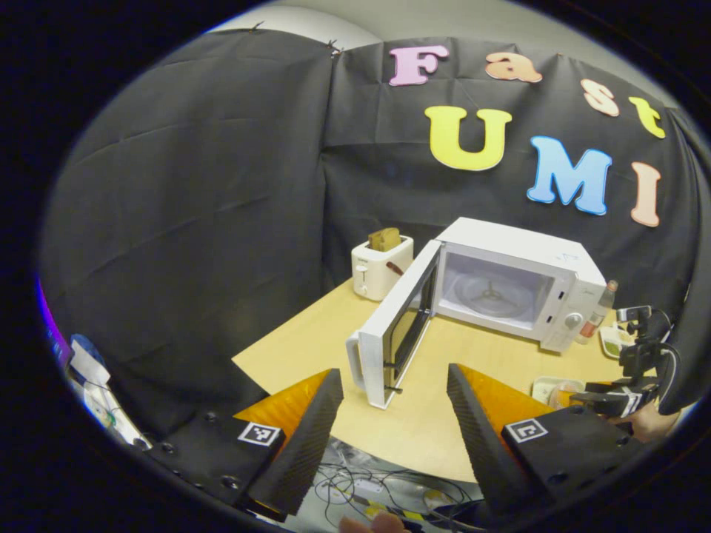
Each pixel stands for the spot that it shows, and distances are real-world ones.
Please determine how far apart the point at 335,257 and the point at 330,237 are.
5.0 inches
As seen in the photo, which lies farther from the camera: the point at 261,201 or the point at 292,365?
the point at 261,201
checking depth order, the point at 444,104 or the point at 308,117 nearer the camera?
the point at 444,104
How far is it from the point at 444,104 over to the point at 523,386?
45.7 inches
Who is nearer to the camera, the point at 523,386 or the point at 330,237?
the point at 523,386
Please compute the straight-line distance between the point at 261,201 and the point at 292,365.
28.8 inches
